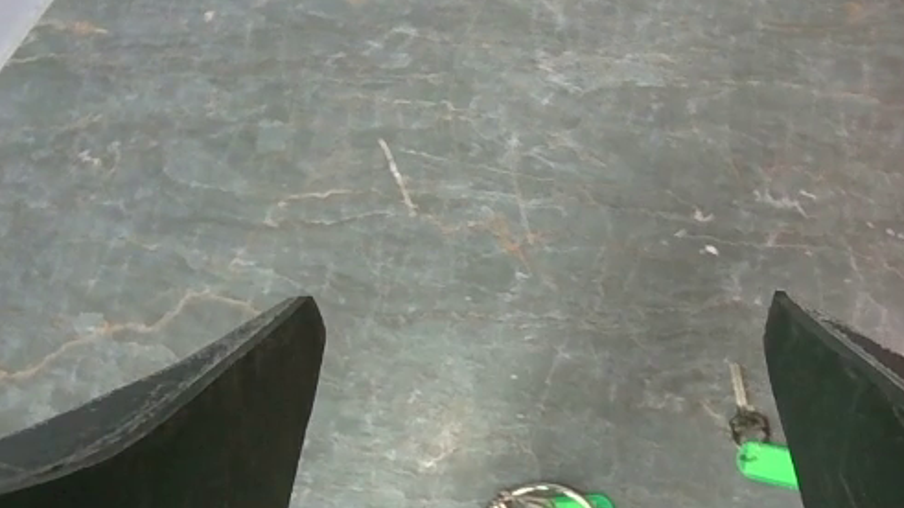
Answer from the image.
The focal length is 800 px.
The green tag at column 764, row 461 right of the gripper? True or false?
True
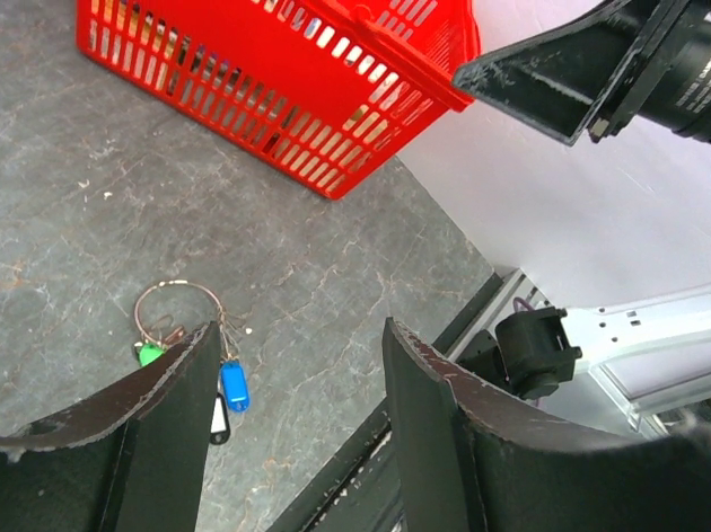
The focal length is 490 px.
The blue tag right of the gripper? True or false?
False
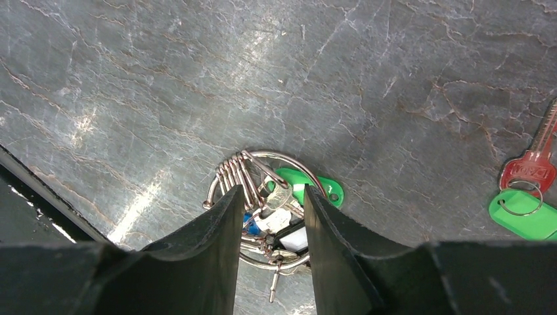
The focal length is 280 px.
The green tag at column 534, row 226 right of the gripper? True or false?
True
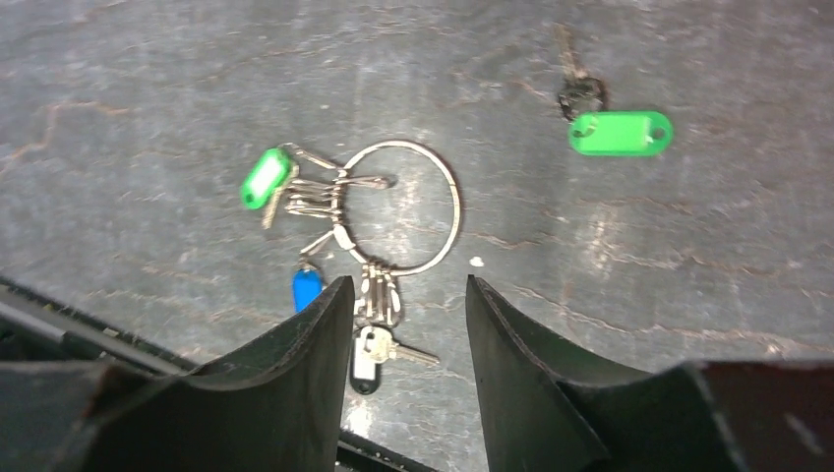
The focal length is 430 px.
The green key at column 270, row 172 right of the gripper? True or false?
False
